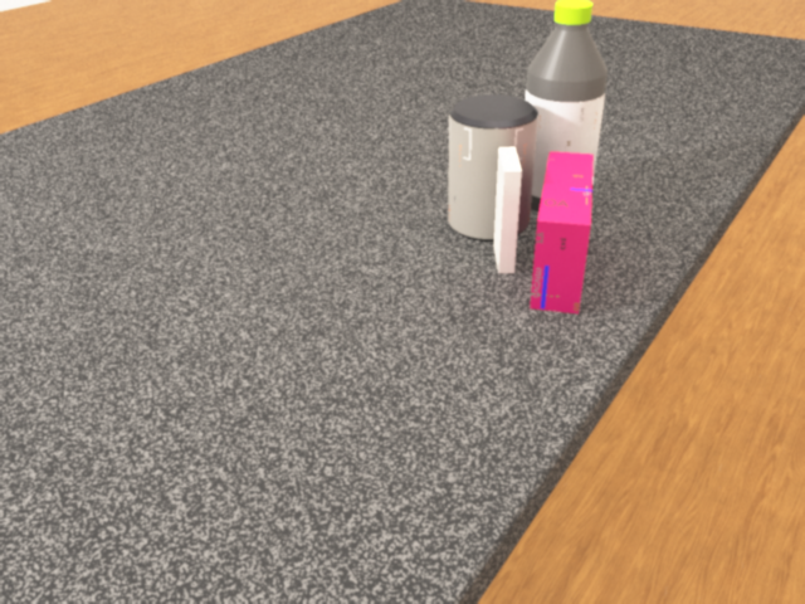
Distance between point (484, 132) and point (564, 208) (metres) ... 0.102
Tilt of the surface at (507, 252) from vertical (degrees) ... 0
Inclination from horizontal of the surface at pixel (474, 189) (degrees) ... 90
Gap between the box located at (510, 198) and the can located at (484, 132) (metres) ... 0.004
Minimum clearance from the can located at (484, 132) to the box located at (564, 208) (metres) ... 0.012
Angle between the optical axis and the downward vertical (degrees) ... 55
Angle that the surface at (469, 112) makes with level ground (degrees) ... 2
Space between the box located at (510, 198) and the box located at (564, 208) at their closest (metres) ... 0.017
